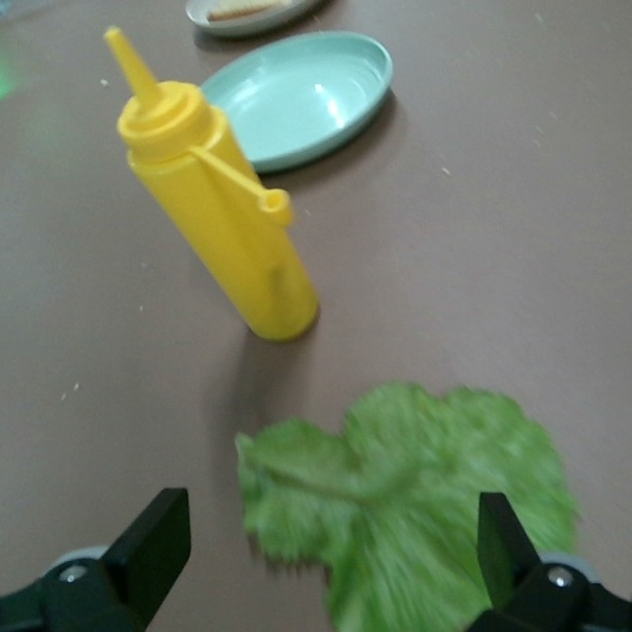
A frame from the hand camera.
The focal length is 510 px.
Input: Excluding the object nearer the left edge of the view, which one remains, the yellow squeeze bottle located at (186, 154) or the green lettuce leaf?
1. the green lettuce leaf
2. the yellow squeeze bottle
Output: 1. the green lettuce leaf
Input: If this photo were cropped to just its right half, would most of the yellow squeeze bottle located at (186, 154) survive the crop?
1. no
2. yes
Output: 1. no
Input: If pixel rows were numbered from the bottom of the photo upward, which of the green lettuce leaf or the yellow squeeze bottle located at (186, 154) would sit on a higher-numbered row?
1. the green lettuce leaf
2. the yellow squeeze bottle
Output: 2. the yellow squeeze bottle
